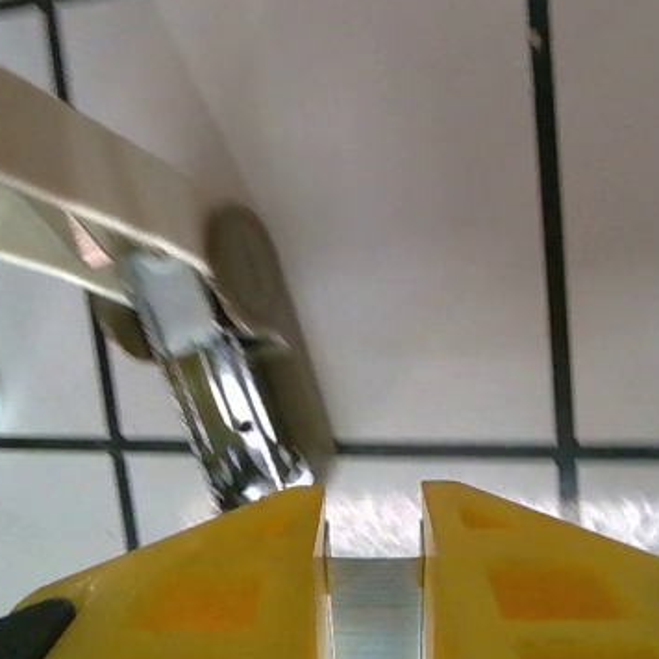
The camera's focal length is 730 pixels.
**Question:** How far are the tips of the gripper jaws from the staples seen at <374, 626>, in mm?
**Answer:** 14 millimeters.

